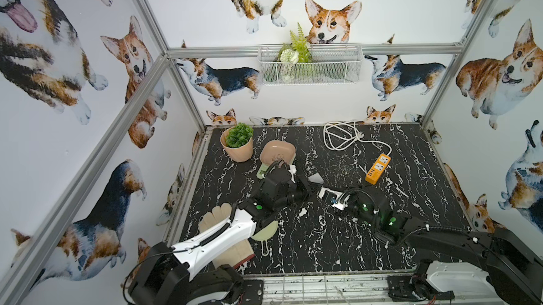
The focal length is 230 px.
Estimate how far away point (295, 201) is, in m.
0.69
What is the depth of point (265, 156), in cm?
106.1
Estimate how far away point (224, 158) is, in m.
1.11
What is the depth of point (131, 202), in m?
0.73
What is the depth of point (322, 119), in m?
1.26
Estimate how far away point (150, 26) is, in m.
0.84
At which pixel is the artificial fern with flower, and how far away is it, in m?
(295, 54), 0.832 m
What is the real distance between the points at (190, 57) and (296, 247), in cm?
87.5
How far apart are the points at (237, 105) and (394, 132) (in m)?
0.82
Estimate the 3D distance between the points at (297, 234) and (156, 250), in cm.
52.8
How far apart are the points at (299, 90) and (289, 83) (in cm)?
18.8
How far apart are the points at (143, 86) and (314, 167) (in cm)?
72.2
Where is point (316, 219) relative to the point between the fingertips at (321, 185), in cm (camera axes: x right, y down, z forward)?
-1.0, 15.6, 13.3
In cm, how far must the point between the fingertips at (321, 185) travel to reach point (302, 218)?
21.7
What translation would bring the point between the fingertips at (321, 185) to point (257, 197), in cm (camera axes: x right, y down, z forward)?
-18.5, 1.1, -13.7
